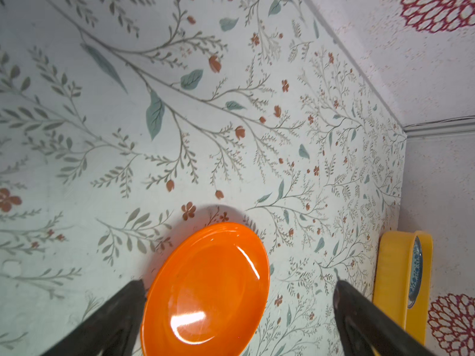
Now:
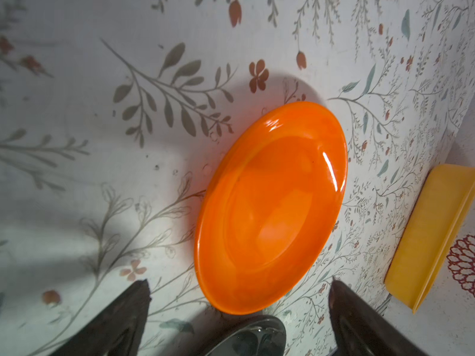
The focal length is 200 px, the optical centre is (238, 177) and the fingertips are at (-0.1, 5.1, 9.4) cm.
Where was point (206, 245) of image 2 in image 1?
[149, 327]
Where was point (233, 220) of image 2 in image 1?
[173, 306]
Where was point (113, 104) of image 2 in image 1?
[97, 246]
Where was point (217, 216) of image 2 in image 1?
[158, 305]
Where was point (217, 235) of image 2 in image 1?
[159, 319]
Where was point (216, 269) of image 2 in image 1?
[158, 347]
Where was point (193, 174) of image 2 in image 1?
[145, 276]
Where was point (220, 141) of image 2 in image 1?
[164, 253]
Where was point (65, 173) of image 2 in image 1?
[66, 287]
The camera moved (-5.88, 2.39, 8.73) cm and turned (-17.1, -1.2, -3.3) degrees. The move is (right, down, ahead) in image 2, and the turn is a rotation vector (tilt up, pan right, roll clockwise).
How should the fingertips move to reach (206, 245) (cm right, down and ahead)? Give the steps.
Same point in image 1: (149, 327)
Lens distortion: small
With the camera's turn undone = (149, 327) rotated by (17.1, 1.2, 3.3) degrees = (161, 244)
Parallax in x = 161 − 206 = -45 px
Pixels from centre = 161 − 238 = -77 px
Depth = (focal length × move right − pixels from centre × move ahead) ÷ parallax = (200 × (-5.88) − (-77) × 8.73) ÷ (-45) = (-1176 − (-672.21)) ÷ (-45) = -503.79 ÷ (-45) = 11.2 cm
Right of the camera ≈ -1.8 cm
Down from the camera ≈ 3.6 cm
From the fingertips = (right, down, depth) − fingertips = (-1.8, 3.6, 11.2) − (-0.1, 5.1, 9.4) = (-1.7, -1.5, 1.8) cm
Between the fingers? no
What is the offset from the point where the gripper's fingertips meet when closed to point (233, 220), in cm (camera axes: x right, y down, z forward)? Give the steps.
Same point in image 1: (173, 306)
Lens distortion: small
With the camera's turn undone = (173, 306) rotated by (17.1, 1.2, 3.3) degrees = (181, 230)
Parallax in x = 181 − 233 = -52 px
Pixels from centre = 181 − 238 = -57 px
Depth = (focal length × move right − pixels from centre × move ahead) ÷ parallax = (200 × (-5.88) − (-57) × 8.73) ÷ (-52) = (-1176 − (-497.61)) ÷ (-52) = -678.39 ÷ (-52) = 13.0 cm
Right of the camera ≈ -0.3 cm
Down from the camera ≈ 2.6 cm
From the fingertips = (right, down, depth) − fingertips = (-0.3, 2.6, 13.0) − (-0.1, 5.1, 9.4) = (-0.2, -2.5, 3.6) cm
Between the fingers? no
